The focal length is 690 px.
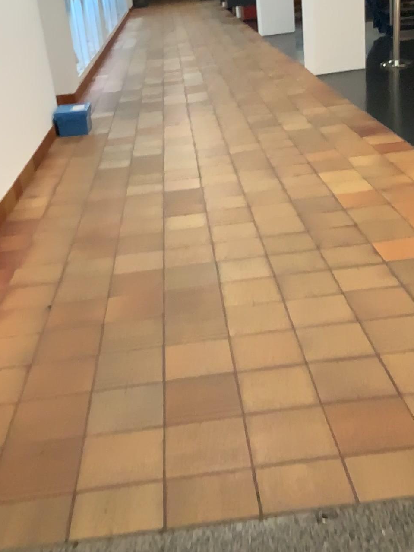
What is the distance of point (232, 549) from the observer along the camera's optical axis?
1722 mm

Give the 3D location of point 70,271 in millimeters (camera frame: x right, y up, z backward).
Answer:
(-670, 26, -3410)

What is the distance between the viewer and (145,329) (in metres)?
2.80

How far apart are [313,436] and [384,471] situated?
24cm

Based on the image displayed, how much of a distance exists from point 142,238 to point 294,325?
4.20 ft

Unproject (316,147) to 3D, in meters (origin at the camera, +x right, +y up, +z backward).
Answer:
(0.79, 0.92, -4.89)

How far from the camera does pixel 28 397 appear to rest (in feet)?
8.01

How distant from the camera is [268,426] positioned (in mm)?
2141

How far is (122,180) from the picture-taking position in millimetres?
4701

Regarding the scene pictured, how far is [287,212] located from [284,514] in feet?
7.27

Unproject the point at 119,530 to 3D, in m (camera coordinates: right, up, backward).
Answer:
(-0.23, -0.67, -1.87)

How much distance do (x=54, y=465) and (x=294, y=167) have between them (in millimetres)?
2944

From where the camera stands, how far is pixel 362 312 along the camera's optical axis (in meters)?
2.71

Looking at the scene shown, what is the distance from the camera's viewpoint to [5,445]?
221 cm

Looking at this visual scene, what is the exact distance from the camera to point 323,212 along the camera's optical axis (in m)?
3.74

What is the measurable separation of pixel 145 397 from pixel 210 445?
0.36 m

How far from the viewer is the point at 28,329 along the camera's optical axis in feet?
9.56
